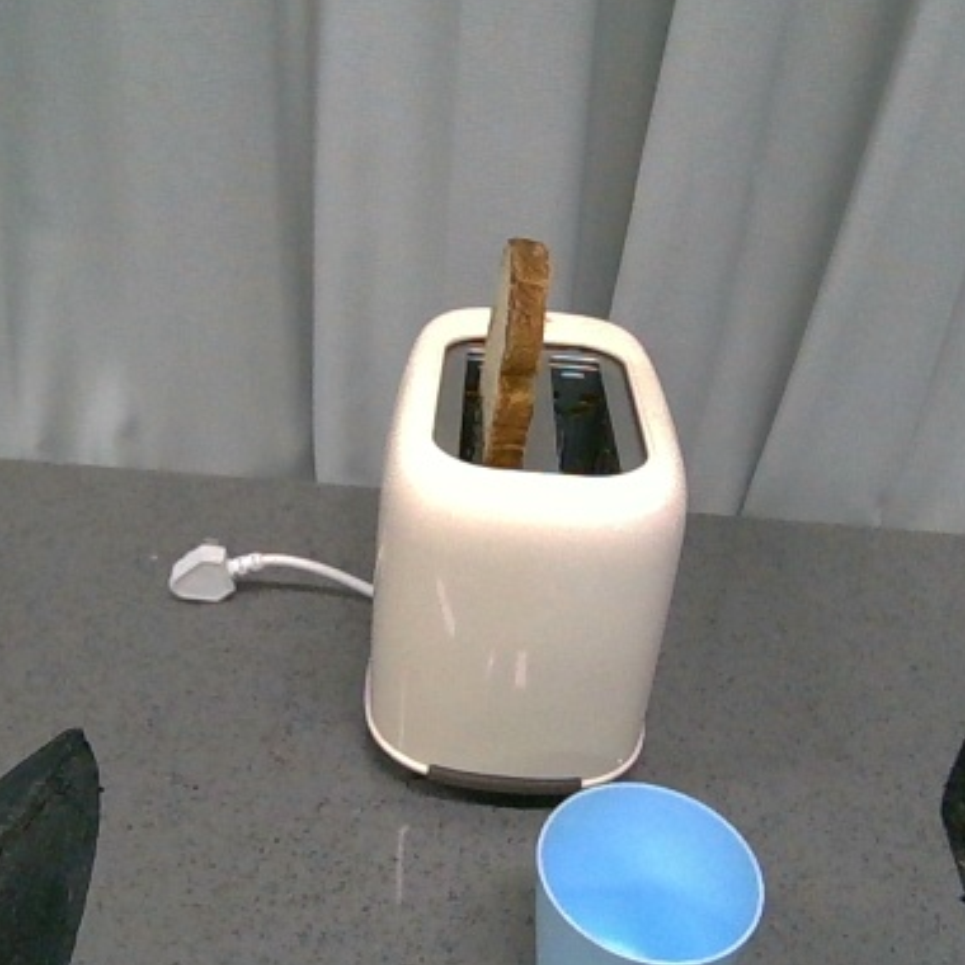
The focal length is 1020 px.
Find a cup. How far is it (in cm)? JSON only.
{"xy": [651, 887], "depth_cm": 38.9}
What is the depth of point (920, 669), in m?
0.586
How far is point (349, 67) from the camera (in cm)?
58.0
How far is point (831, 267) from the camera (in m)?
0.606
